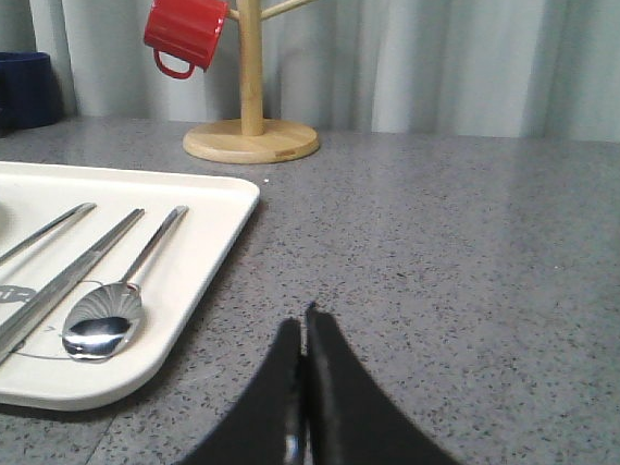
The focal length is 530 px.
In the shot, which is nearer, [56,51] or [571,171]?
[571,171]

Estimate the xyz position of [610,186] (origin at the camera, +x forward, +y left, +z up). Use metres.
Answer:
(0.496, -0.273, 0.042)

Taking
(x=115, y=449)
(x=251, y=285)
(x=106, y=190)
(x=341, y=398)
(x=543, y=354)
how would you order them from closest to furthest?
(x=341, y=398) < (x=115, y=449) < (x=543, y=354) < (x=251, y=285) < (x=106, y=190)

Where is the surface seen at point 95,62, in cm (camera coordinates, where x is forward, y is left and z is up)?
(66.7, 27.2, 21.4)

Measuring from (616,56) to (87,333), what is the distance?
608mm

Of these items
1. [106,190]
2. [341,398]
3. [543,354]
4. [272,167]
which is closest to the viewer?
[341,398]

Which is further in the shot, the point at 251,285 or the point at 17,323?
the point at 251,285

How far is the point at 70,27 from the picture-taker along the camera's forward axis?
2.130 feet

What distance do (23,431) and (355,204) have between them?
29.0cm

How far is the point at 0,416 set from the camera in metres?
0.226

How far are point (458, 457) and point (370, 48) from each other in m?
0.514

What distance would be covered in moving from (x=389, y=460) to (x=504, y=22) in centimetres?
62.2

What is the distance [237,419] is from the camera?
77mm

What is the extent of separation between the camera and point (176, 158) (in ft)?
1.773

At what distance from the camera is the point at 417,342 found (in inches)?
10.94

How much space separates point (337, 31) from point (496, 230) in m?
0.339

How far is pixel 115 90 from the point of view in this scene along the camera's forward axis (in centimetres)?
69.1

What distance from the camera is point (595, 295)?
1.066 ft

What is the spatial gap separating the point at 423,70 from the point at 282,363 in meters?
0.587

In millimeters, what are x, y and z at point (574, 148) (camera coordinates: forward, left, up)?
(603, -294, 93)

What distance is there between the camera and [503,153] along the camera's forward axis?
0.585m

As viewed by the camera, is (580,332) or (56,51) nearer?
(580,332)

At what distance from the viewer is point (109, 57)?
67.0cm
